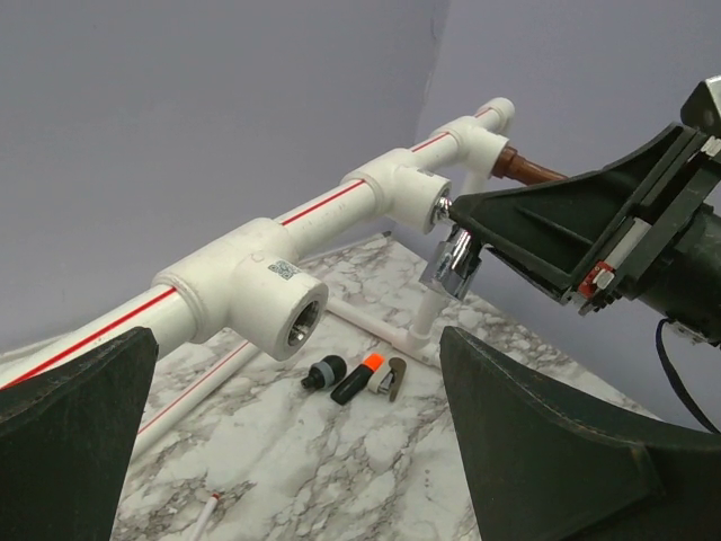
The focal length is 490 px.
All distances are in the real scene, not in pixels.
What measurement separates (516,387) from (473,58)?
2.831 feet

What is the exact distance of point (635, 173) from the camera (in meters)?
0.266

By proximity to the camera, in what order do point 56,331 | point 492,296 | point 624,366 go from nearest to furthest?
point 56,331 < point 624,366 < point 492,296

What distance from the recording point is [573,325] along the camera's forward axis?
855mm

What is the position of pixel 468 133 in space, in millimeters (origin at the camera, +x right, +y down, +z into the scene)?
(89, -114, 417)

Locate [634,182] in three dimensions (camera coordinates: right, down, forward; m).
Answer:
(0.143, -0.046, 0.267)

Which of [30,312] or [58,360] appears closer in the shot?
[58,360]

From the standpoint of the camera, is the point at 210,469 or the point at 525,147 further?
the point at 525,147

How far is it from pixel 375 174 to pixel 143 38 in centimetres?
39.8

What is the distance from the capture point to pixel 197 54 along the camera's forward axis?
58.5 cm

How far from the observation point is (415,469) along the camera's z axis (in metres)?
0.593

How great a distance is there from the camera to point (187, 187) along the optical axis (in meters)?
0.677

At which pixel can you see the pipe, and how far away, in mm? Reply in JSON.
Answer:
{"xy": [322, 212], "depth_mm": 256}

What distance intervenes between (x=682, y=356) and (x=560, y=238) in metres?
0.615

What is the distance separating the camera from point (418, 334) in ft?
2.367

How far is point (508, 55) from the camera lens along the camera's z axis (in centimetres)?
80.7

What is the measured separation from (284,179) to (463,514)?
21.51 inches

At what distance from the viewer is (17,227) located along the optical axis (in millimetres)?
539
